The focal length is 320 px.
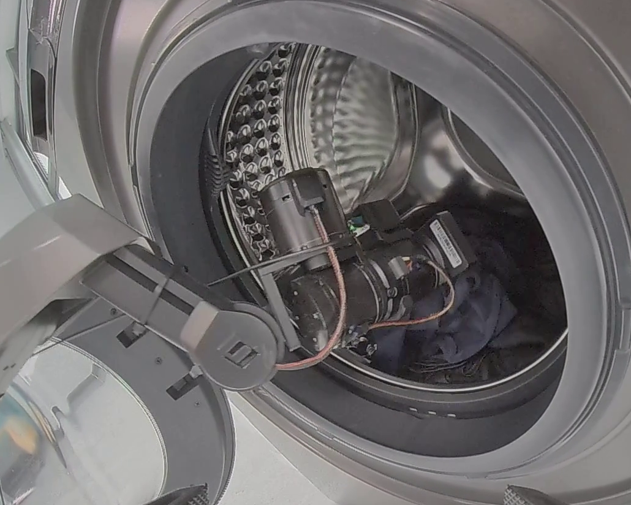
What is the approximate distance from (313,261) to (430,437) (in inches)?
6.81

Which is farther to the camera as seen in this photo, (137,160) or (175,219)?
(175,219)

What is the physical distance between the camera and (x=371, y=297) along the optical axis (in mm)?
216

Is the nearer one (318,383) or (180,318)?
(180,318)

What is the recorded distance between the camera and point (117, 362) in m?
0.29

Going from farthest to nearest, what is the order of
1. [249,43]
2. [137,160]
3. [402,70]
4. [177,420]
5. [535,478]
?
1. [177,420]
2. [137,160]
3. [535,478]
4. [249,43]
5. [402,70]

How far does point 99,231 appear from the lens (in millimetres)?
188

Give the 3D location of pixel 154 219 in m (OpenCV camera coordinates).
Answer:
(-0.121, -0.028, 0.234)

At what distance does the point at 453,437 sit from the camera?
0.663 ft

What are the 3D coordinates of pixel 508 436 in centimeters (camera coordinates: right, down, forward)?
(12.3, 11.2, 15.6)

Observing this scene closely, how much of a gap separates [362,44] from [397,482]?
1.106ft

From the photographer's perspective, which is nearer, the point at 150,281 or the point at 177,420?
the point at 150,281

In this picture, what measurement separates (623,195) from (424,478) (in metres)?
0.27

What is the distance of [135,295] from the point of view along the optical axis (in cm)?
18.6

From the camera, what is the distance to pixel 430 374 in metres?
0.28

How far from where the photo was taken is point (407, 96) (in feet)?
1.16

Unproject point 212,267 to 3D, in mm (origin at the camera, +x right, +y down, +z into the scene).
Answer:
(-97, 12, 297)

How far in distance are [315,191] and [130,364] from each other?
255mm

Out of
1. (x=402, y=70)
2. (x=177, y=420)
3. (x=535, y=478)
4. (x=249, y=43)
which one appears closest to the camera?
(x=402, y=70)

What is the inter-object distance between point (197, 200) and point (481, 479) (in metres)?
0.31

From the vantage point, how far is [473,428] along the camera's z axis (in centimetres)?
19.3

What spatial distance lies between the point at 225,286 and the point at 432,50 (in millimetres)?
271

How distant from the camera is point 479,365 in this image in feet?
0.79
